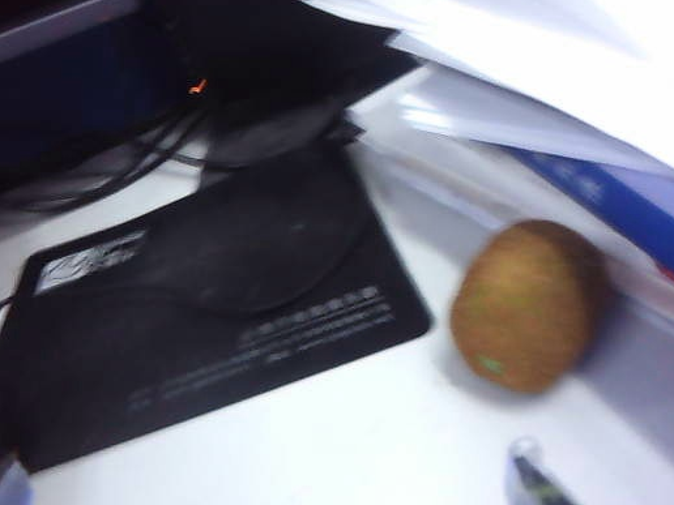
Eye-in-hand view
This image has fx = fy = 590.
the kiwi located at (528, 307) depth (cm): 22.6
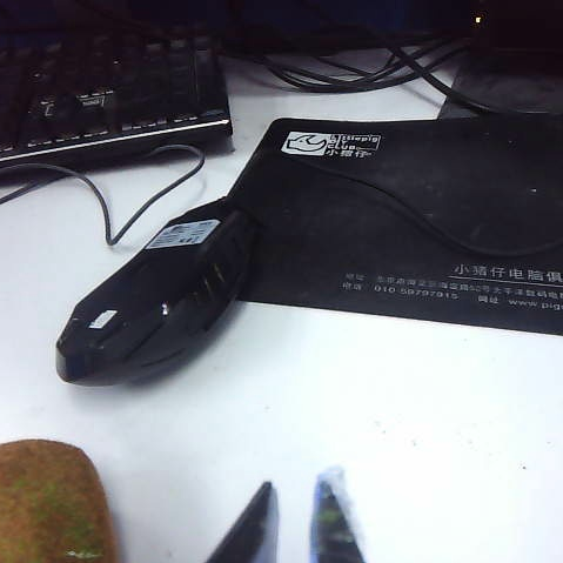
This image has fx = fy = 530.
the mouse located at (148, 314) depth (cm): 22.0
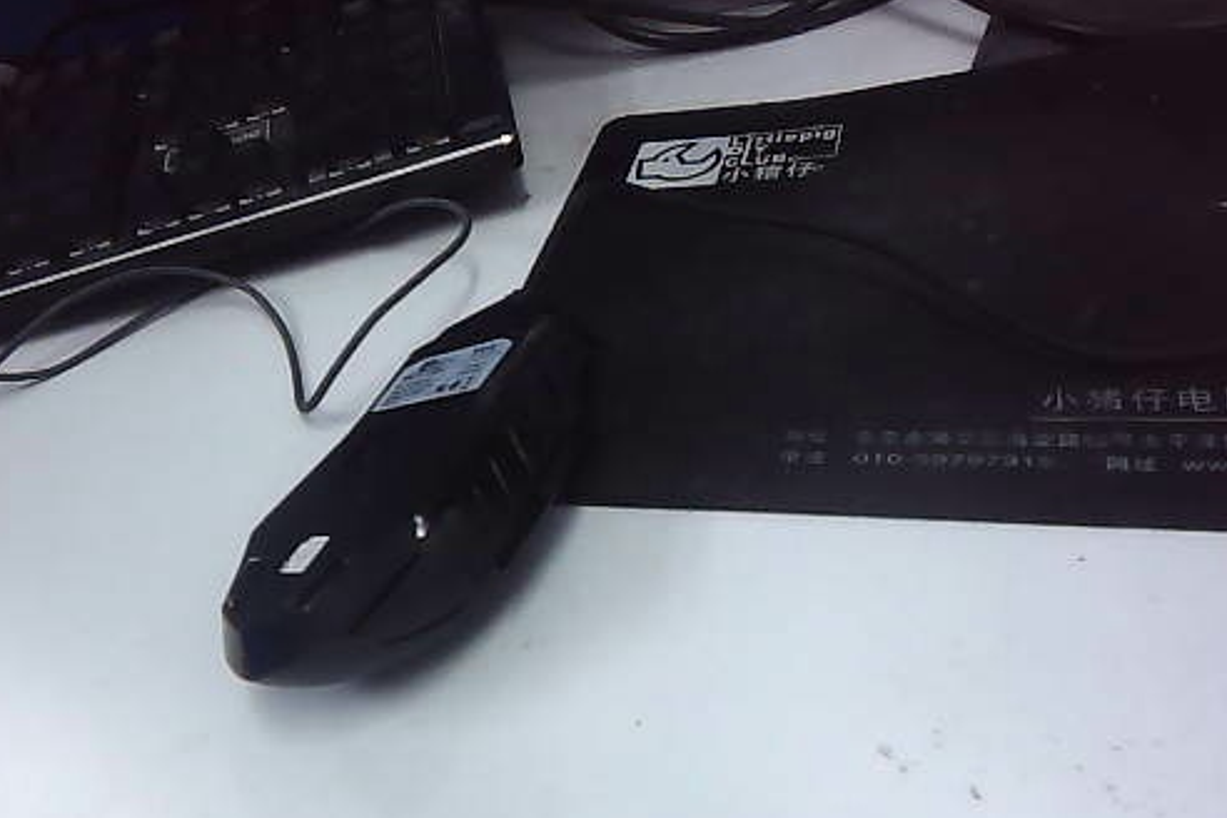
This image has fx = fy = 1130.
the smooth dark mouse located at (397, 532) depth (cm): 23.2
